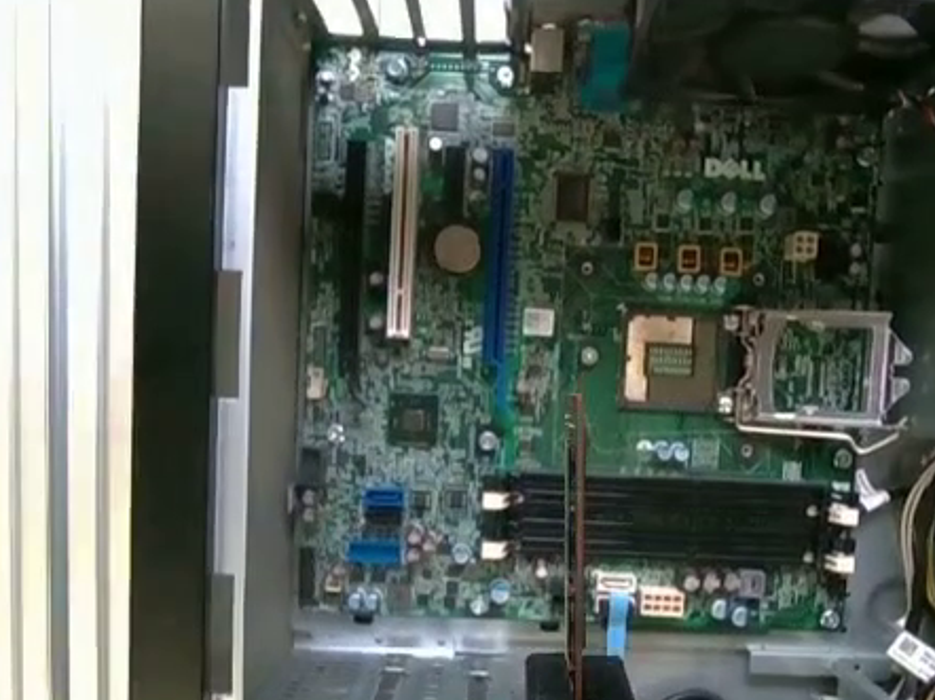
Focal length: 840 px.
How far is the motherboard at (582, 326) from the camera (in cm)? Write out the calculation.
Real span ≈ 24.3 cm
Edge pixels: (306, 318), (881, 336)
Span in pixels = sqrt((881 - 306)^2 + (336 - 318)^2) = 575 px
Distance = focal length * real span / span in pixels = 840 * 24.3 / 575 = 35.5 cm
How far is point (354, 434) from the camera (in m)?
0.366
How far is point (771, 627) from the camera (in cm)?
37.8
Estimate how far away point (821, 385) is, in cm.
36.8
